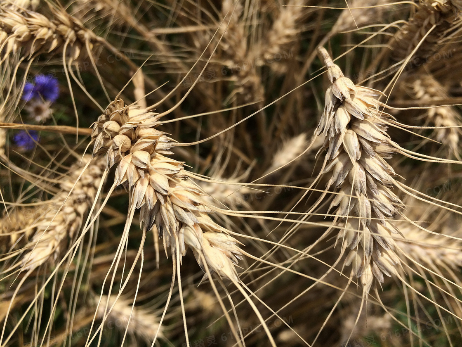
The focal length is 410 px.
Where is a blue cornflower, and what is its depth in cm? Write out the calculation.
Location: (42, 89)
Edge pixels: (22, 93), (58, 85)
Size in pixels = sqrt((58 - 22)**2 + (93 - 85)**2) = 37 px
Physical size ~ 2.3 cm
Depth = focal length * physical size / size in pixels = 410 * 2.3 / 37 = 25.5 cm
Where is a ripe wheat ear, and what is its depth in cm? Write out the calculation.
Location: (359, 174)
Edge pixels: (324, 49), (378, 282)
Size in pixels = sqrt((378 - 324)**2 + (282 - 49)**2) = 239 px
Physical size ~ 8.2 cm
Depth = focal length * physical size / size in pixels = 410 * 8.2 / 239 = 14.1 cm
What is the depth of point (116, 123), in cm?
13.9
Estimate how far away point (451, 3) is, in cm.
15.7
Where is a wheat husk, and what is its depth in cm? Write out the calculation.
Location: (162, 187)
Edge pixels: (105, 110), (234, 280)
Size in pixels = sqrt((234 - 105)**2 + (280 - 110)**2) = 213 px
Physical size ~ 7.1 cm
Depth = focal length * physical size / size in pixels = 410 * 7.1 / 213 = 13.7 cm
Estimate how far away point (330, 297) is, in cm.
29.0
